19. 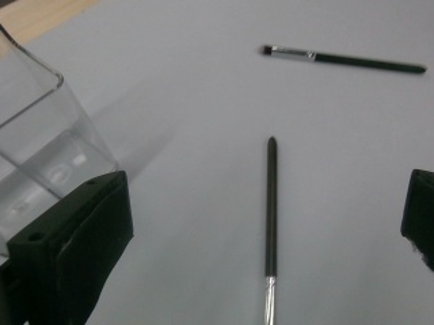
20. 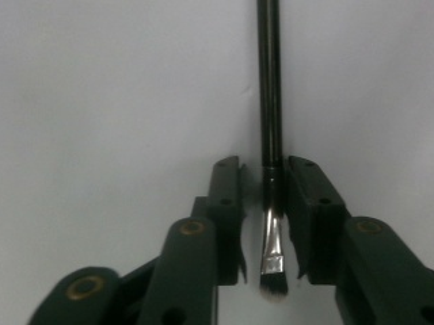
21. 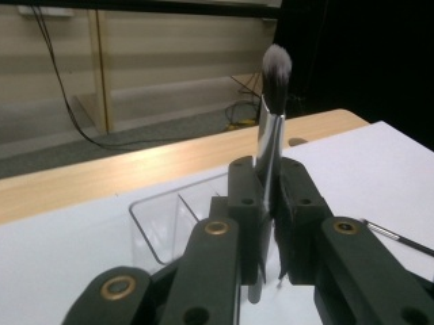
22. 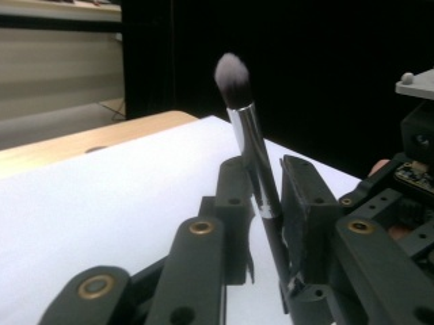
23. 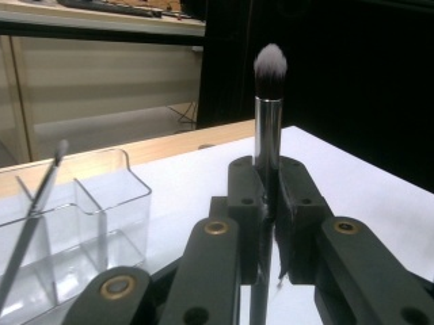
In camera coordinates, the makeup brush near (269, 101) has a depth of 8.5 centimeters.
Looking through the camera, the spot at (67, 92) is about 144.5 centimeters away.
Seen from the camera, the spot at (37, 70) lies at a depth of 131.7 centimeters.
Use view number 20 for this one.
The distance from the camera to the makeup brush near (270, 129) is 10.0 centimeters.
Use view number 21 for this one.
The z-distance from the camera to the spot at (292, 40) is 137.0 centimeters.
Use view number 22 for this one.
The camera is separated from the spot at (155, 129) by 58.5 centimeters.
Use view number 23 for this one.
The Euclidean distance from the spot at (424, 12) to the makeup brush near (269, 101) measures 116.0 centimeters.
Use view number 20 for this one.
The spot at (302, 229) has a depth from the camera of 7.5 centimeters.
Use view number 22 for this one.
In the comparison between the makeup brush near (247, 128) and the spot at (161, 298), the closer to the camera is the spot at (161, 298).
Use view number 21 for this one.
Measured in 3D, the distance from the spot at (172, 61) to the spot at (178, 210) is 145.6 centimeters.
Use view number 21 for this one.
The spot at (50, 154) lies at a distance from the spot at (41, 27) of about 57.5 centimeters.
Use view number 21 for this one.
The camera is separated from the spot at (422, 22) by 100.6 centimeters.
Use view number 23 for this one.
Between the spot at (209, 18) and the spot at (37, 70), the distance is 78.0 centimeters.
